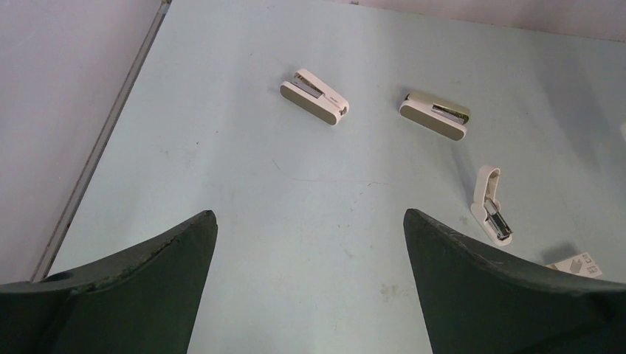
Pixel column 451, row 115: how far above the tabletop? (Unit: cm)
2.2 cm.
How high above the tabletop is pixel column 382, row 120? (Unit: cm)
0.0 cm.
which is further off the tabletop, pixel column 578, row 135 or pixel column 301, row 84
Pixel column 301, row 84.
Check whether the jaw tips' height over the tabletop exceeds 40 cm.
No.
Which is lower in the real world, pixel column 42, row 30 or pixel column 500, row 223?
Pixel column 500, row 223.
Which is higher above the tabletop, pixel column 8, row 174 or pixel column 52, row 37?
Pixel column 52, row 37.
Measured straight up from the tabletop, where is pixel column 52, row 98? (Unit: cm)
5.9 cm.
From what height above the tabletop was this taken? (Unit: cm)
39.0 cm.
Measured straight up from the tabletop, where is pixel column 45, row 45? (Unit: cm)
10.1 cm.
